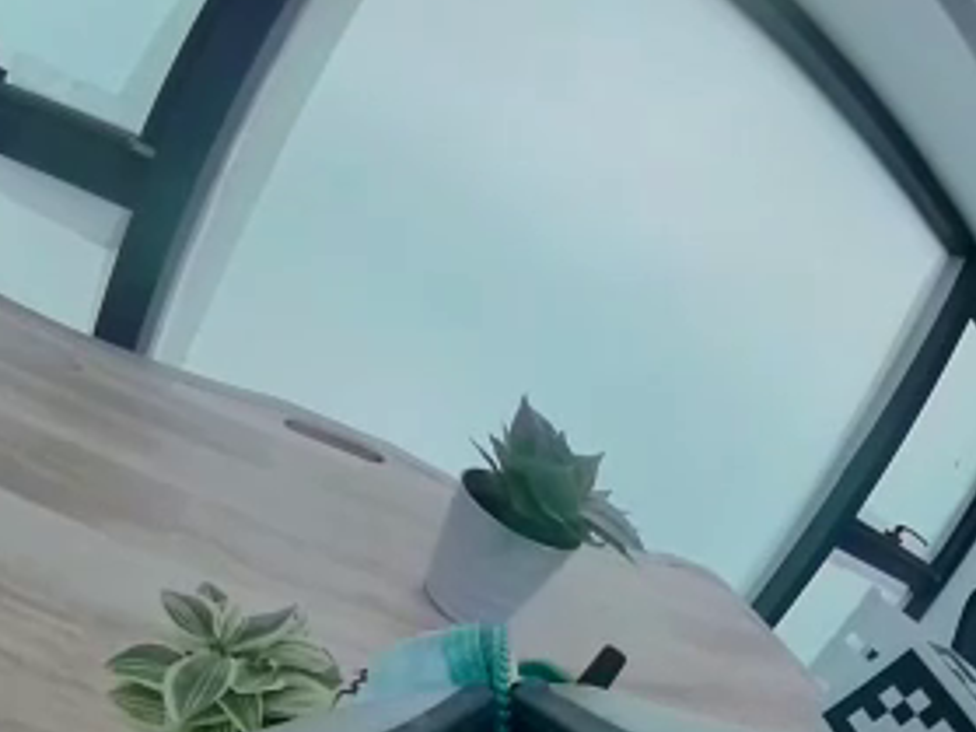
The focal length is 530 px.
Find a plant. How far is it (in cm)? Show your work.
Position in the image: (536, 488)
Edges: (492, 446), (636, 551)
Size in pixels = sqrt((636 - 492)^2 + (551 - 446)^2) = 178 px
Actual size ≈ 13.6 cm
Depth = focal length * actual size / size in pixels = 530 * 13.6 / 178 = 40.5 cm
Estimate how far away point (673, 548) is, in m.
1.286
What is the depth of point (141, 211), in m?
0.675
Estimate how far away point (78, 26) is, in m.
0.593
